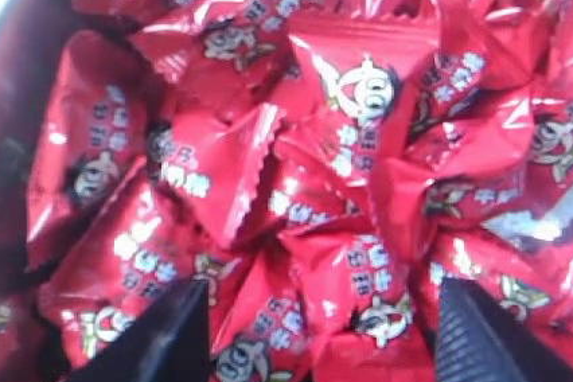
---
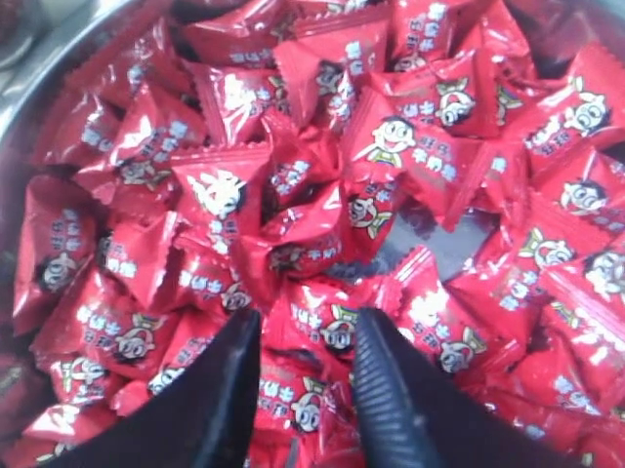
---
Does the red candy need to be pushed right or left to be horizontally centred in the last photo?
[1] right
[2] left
1
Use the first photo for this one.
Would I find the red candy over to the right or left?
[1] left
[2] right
1
